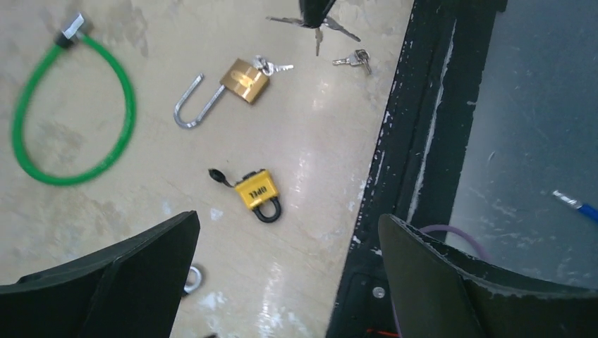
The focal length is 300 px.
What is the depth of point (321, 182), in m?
0.401
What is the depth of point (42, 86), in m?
0.459
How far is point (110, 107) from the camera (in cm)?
44.4
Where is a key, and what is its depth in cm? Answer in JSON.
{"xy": [318, 36], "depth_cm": 44.1}
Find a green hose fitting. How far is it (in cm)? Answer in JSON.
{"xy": [73, 33], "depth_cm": 45.4}
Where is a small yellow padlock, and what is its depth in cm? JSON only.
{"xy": [256, 189], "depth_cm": 37.8}
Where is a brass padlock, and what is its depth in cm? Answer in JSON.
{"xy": [245, 81], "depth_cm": 41.9}
